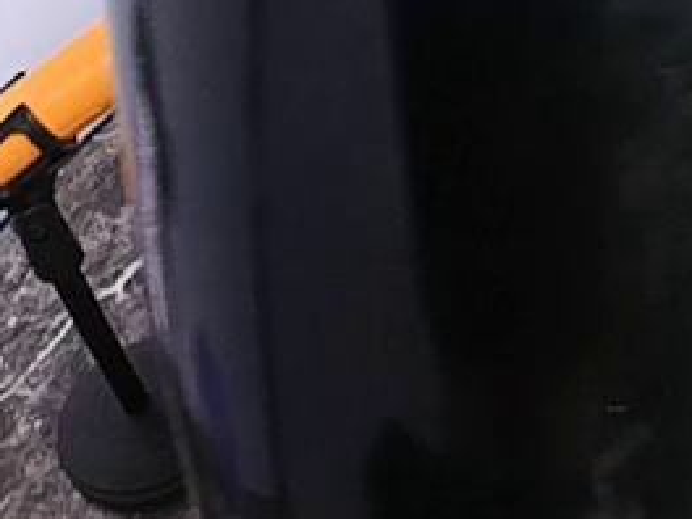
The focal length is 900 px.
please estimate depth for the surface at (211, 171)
1.9 inches
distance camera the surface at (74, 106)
14.0 inches
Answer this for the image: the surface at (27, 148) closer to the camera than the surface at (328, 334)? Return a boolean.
false
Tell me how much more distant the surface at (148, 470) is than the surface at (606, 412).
16.4 inches
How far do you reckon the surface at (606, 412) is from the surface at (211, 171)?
1.0 inches
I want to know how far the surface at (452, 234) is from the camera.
1.8 inches
